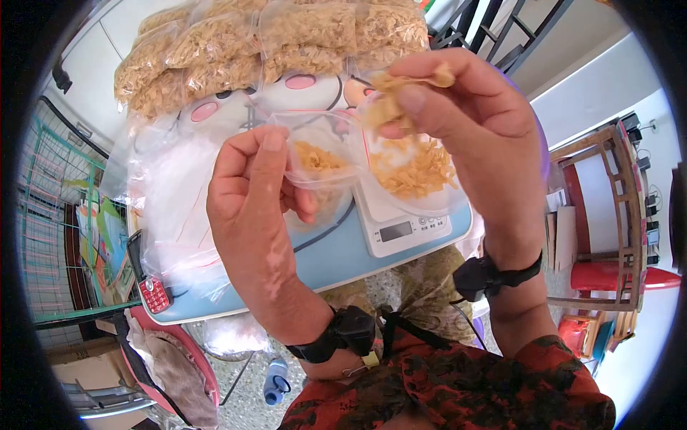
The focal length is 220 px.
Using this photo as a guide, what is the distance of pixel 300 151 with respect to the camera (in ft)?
0.583

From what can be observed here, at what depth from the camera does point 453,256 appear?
1.222ft

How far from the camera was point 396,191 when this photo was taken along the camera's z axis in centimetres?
27.1

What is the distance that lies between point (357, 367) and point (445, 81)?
29.8cm

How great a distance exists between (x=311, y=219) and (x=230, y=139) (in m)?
0.091

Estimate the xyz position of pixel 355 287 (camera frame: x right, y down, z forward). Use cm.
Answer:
(0.5, 10.8, 32.2)

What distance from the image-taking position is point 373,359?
0.767 feet

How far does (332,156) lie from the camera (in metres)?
0.218

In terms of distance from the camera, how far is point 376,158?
281 mm

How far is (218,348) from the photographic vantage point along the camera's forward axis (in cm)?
58.1

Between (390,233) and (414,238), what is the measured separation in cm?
3.9

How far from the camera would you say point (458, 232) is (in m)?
0.324

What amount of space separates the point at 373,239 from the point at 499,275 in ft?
0.529

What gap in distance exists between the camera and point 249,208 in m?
0.126

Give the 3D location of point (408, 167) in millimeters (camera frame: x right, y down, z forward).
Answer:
(74, -64, 282)

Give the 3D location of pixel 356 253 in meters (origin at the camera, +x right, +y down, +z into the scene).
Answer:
(0.006, 0.053, 0.305)
